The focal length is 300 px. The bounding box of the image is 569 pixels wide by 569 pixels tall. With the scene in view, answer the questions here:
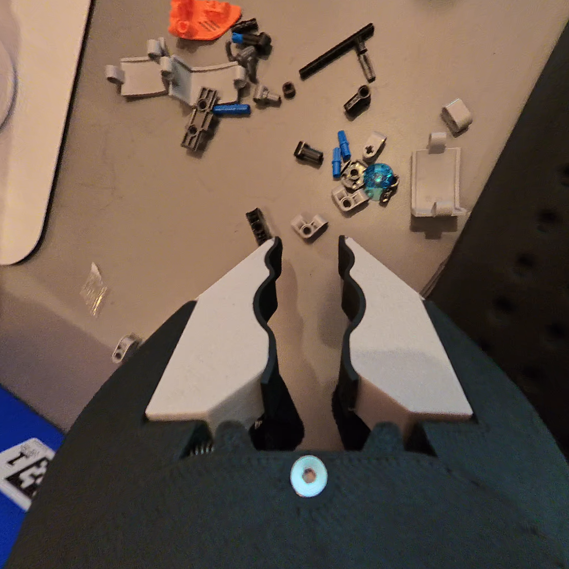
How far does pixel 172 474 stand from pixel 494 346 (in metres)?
0.14

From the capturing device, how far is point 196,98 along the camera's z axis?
18.3 centimetres

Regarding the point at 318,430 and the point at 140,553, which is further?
the point at 318,430

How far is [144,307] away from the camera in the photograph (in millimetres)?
199

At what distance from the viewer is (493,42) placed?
0.14 m

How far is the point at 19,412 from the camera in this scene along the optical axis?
215mm

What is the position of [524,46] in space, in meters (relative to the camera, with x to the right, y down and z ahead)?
(0.124, -0.123, 0.135)

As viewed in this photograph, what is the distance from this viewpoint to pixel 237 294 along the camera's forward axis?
0.10 metres

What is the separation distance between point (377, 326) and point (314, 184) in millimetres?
111

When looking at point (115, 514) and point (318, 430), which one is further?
point (318, 430)

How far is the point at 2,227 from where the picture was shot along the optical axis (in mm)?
224

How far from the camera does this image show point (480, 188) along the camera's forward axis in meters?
0.14

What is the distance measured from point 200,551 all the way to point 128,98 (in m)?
0.24

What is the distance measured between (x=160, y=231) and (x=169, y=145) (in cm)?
5.5

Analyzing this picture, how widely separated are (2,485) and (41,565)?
0.17 m

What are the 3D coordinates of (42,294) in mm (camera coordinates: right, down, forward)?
(-163, 6, 220)

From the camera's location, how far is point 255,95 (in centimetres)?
16.8

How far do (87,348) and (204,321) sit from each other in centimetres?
16.4

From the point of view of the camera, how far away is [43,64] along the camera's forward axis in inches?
8.34

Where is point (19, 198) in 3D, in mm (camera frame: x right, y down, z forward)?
(-180, -60, 219)
